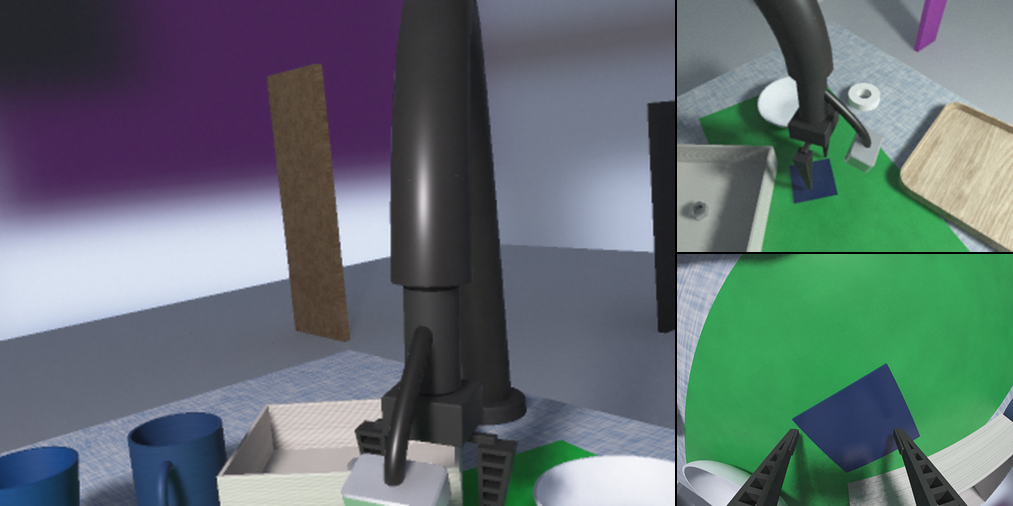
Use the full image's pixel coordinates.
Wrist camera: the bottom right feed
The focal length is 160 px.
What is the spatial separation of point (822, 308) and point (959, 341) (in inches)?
4.03

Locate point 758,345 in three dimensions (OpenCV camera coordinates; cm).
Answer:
(-5.6, -2.2, 9.0)

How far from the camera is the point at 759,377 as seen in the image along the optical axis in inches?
3.85

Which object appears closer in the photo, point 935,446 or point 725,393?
point 725,393

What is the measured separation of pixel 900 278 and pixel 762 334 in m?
0.09

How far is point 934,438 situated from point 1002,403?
0.380 feet

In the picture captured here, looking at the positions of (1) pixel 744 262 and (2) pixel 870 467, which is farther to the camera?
(2) pixel 870 467

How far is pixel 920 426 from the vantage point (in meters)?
0.12

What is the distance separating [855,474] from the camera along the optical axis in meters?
0.14

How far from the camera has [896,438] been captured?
9.7cm

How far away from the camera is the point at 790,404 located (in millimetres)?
107

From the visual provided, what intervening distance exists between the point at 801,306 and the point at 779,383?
0.169 ft

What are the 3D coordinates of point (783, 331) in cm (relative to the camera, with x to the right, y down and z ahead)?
(-3.7, -3.0, 8.9)

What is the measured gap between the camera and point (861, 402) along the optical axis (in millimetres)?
107

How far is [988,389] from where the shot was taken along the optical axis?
0.384 feet

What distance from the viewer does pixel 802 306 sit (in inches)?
3.33

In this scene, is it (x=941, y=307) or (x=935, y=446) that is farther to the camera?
(x=935, y=446)
